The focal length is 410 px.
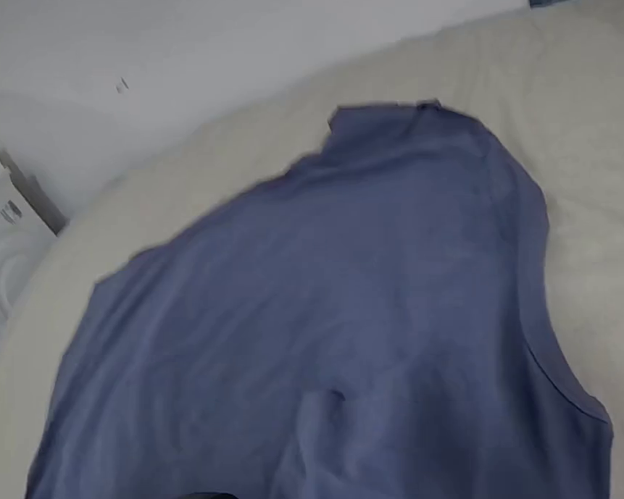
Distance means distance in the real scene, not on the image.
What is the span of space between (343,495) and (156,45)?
1322 mm

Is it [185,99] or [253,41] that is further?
[185,99]

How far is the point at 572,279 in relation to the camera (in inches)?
8.99

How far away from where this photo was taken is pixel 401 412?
227 mm

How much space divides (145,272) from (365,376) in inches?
17.19

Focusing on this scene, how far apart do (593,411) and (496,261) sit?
0.136 metres

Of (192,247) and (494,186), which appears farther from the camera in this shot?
(192,247)

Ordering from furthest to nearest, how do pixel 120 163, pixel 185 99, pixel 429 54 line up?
pixel 120 163 → pixel 185 99 → pixel 429 54

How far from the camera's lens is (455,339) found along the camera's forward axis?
245mm

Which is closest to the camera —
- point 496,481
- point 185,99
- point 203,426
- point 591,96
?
point 496,481

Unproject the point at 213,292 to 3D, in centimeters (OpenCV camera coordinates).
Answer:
(-10.7, 4.2, 44.3)

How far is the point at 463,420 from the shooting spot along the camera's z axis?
20.2 centimetres

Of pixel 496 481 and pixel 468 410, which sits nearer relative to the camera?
pixel 496 481

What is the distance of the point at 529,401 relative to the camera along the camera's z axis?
0.615 ft

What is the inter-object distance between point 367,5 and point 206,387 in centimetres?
102.6

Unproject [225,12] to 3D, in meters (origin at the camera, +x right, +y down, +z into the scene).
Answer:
(-0.292, -0.660, 1.073)

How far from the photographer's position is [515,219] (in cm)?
28.2

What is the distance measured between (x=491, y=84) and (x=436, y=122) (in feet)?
0.418

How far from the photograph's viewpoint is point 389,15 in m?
1.002

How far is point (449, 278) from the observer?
28.3 centimetres

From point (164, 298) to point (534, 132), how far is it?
457 mm

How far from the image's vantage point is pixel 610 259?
0.222 meters

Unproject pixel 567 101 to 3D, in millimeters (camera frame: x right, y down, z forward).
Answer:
(263, -175, 374)
